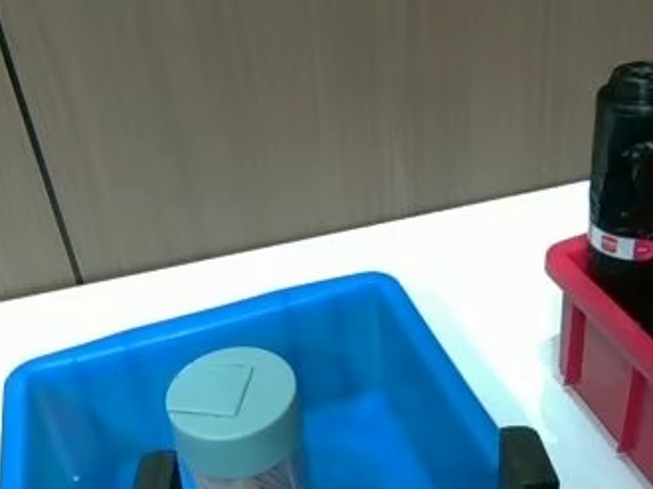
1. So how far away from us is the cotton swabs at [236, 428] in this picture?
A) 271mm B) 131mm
A
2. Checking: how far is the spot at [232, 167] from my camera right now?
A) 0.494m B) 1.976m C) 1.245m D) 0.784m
A
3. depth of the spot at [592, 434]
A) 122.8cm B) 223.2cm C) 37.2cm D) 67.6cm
C
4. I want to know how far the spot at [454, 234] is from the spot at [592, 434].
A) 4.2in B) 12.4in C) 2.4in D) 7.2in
D
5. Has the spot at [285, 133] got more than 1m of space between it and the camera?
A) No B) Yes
A
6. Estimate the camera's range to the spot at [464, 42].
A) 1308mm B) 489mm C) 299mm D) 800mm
B
